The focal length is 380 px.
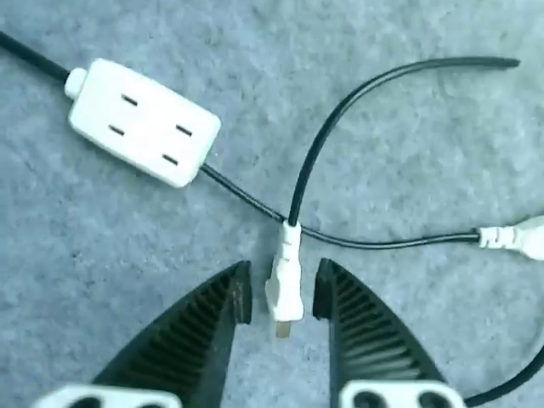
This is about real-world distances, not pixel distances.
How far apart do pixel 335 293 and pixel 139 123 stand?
0.09 meters

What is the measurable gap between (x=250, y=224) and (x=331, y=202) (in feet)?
0.12

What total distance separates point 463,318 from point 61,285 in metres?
0.19

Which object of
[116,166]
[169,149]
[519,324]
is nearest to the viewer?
[169,149]

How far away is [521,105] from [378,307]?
0.12 meters

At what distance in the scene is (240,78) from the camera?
0.511 ft

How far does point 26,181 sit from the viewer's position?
161mm

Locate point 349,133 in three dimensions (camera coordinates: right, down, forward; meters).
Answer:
(0.028, -0.030, 0.163)

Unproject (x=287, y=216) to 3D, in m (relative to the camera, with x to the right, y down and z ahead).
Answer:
(0.002, 0.005, 0.170)

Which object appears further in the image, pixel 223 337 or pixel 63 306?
pixel 63 306

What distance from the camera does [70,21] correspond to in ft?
0.48

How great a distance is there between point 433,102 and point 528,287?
0.10 m

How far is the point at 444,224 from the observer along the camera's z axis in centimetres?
17.5

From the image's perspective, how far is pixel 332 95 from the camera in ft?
0.52

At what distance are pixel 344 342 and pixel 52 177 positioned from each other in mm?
138

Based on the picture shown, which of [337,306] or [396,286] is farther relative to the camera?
[396,286]

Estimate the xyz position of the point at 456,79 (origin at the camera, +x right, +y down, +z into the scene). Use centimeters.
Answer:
(7.2, -5.2, 16.0)

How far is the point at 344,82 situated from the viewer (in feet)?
0.52

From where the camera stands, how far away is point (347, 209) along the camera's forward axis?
0.17m

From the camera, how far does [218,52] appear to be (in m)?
0.15

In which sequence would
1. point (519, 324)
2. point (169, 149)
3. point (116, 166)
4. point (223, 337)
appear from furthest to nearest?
point (519, 324) > point (116, 166) > point (169, 149) > point (223, 337)

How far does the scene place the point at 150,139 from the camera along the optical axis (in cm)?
14.0

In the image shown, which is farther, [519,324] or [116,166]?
[519,324]
